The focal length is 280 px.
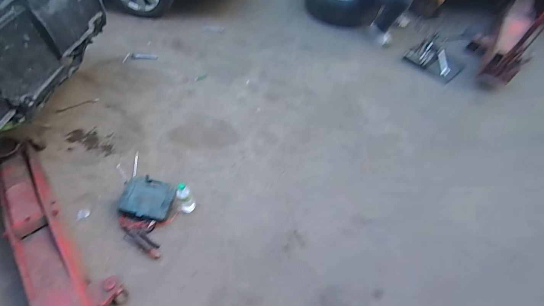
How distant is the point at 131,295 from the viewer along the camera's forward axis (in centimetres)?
109.3

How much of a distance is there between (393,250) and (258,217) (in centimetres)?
65.1

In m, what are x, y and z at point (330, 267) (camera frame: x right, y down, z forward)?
(0.257, 0.505, 1.224)

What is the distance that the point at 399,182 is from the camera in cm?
148.5

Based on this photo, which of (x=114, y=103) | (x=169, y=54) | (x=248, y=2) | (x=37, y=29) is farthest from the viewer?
(x=248, y=2)

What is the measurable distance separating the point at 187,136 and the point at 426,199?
4.313 ft

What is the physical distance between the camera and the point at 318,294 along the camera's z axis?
115.8 centimetres

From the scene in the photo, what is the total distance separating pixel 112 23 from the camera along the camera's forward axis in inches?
82.02

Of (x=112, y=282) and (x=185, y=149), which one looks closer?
(x=112, y=282)

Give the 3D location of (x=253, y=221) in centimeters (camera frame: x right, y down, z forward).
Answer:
(-9.0, 32.5, 132.0)

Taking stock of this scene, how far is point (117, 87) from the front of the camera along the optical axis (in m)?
1.750

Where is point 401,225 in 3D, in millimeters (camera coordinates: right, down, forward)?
(632, 354, 1355)

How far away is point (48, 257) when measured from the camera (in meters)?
1.031

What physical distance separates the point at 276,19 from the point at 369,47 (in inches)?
30.56

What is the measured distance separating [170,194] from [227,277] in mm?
460

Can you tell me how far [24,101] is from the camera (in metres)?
1.161

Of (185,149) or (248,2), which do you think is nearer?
(185,149)

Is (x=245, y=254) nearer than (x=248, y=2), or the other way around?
(x=245, y=254)

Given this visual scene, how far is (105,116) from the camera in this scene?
1.625m

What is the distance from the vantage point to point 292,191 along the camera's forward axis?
1423 mm

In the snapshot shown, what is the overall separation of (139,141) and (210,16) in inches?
49.80

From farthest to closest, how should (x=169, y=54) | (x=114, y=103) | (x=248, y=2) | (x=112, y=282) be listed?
(x=248, y=2)
(x=169, y=54)
(x=114, y=103)
(x=112, y=282)

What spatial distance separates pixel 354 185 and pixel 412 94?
879 millimetres
